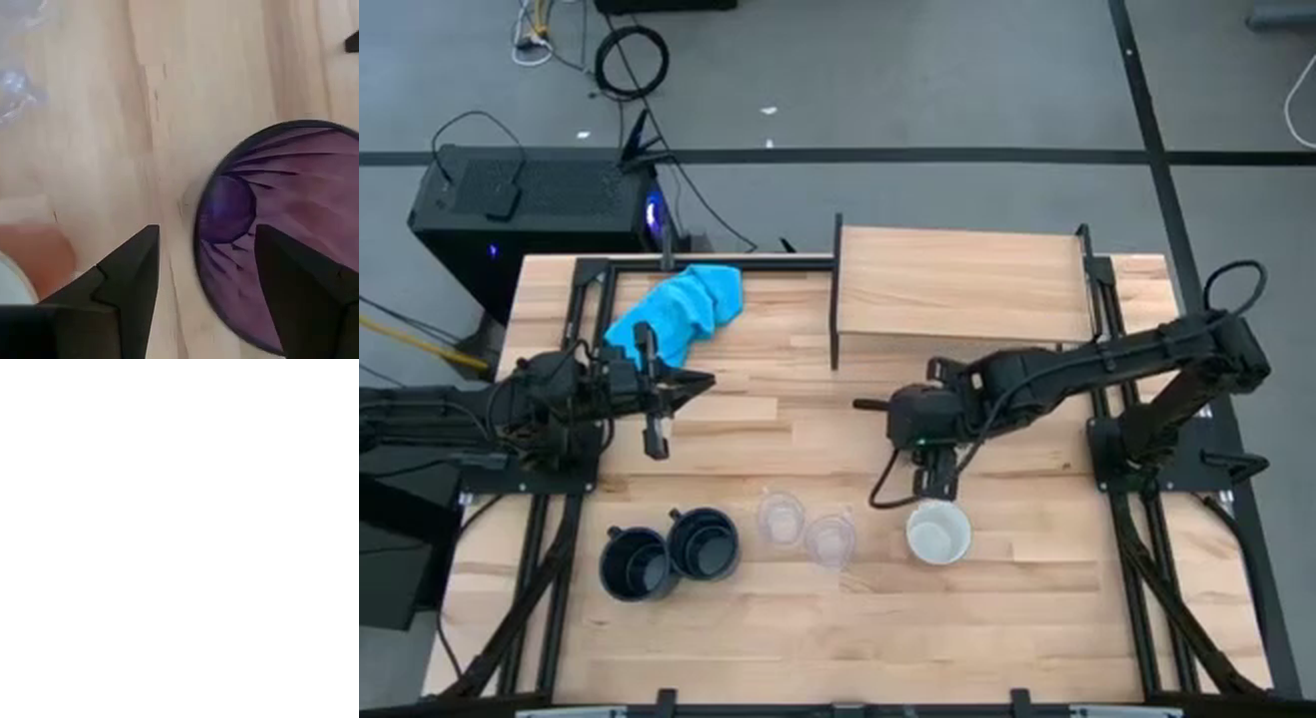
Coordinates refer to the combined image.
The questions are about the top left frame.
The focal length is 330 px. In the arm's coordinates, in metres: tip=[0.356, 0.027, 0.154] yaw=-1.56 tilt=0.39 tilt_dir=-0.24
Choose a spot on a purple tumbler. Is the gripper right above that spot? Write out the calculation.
Purple tumbler: pixel (304, 224)
Where the gripper would land: (176, 206)
Offset right in the image ≈ 0.110 m
Offset up in the image ≈ -0.016 m
Image right, in the arm's axes = (cos(yaw), sin(yaw)) = (cos(-1.56), sin(-1.56)) = (0.011, -1.000)
Image up, in the arm's axes = (-sin(yaw), cos(yaw)) = (1.000, 0.011)
Move = offset right * image right + offset up * image up = 0.110 * (0.011, -1.000) + (-0.016) * (1.000, 0.011) = (-0.015, -0.110) m
Goal = tip + move = (0.356, 0.027) + (-0.015, -0.110) = (0.341, -0.083) m
Distance to move = sqrt((-0.015)^2 + (-0.110)^2) = 0.111 m
Lined up (within 0.02 m)? 0.111 >= 0.02, so no
